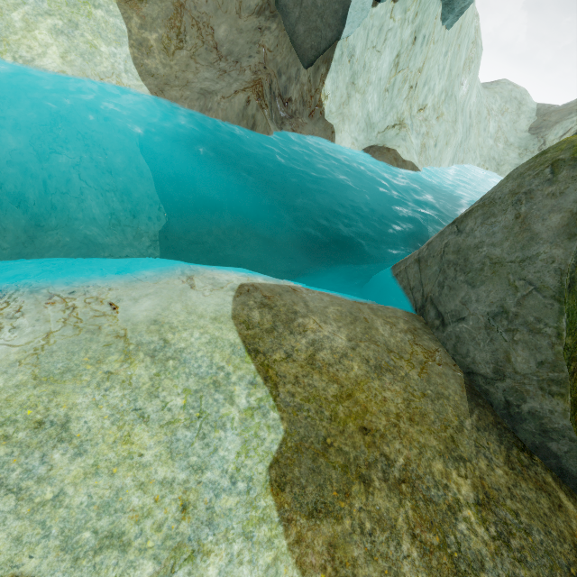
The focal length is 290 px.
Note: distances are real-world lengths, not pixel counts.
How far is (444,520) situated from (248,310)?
477cm

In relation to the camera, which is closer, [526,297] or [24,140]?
[526,297]

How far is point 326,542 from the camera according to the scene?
3738 millimetres

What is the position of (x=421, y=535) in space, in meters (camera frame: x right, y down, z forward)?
(1.91, 3.54, 4.14)

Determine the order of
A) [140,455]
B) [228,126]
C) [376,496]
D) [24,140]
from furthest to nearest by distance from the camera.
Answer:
[228,126]
[24,140]
[376,496]
[140,455]

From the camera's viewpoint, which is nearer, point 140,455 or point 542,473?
point 140,455

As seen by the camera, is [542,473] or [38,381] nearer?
[38,381]

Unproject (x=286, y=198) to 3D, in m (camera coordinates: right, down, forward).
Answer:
(-0.13, -5.22, 16.80)

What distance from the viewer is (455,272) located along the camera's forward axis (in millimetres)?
7145

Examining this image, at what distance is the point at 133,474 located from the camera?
11.8 feet

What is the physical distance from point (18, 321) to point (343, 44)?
20.8 m

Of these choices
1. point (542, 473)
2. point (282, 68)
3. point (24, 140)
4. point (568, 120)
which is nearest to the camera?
point (542, 473)

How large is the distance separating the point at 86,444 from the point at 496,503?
6.37 metres

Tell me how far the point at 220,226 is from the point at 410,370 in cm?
1262

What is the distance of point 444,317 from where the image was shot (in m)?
7.30

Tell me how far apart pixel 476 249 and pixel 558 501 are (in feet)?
16.6

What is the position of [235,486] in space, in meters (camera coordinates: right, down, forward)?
(-0.70, 2.64, 3.85)

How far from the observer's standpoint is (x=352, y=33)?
16.9m

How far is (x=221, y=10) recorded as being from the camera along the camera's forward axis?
15516 mm

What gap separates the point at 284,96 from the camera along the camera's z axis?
54.9 feet

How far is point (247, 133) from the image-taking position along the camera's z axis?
15109mm

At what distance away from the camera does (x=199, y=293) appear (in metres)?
6.13

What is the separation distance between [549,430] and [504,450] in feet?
3.03
